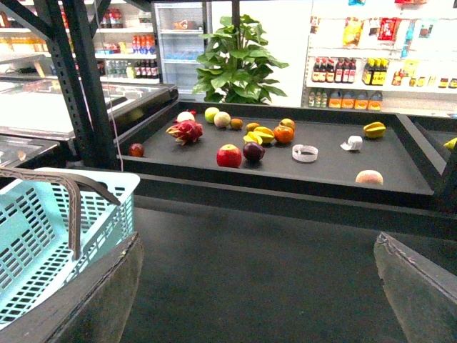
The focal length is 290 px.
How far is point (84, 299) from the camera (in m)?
0.07
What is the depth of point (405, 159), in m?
1.09
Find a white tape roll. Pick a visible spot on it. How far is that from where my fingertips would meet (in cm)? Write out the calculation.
Where the fingertips would meet: pixel (251, 239), depth: about 10.0 cm
White tape roll: pixel (305, 152), depth: about 113.9 cm
Forward = object depth - fingertip depth = 113.9 - 10.0 = 103.9 cm
Right of the fingertips: about 30.1 cm
Down from the fingertips: about -11.3 cm
Total distance = sqrt(forward^2 + right^2 + down^2) = sqrt(103.9^2 + 30.1^2 + (-11.3)^2) = 108.8 cm
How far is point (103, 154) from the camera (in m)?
0.96
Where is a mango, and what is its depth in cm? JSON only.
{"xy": [370, 177], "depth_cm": 90.9}
